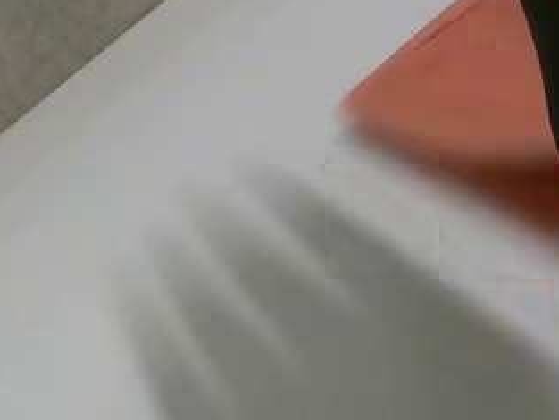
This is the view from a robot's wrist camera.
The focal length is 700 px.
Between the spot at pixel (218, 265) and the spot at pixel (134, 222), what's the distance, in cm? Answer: Looks like 8.0 cm.
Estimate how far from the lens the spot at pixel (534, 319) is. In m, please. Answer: Its depth is about 0.192 m.
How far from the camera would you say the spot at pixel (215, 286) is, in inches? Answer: Its depth is about 10.7 in.
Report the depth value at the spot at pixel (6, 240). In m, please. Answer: About 0.425 m.
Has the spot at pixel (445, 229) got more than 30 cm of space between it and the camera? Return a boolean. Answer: false
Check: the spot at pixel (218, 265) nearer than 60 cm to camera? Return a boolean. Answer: true
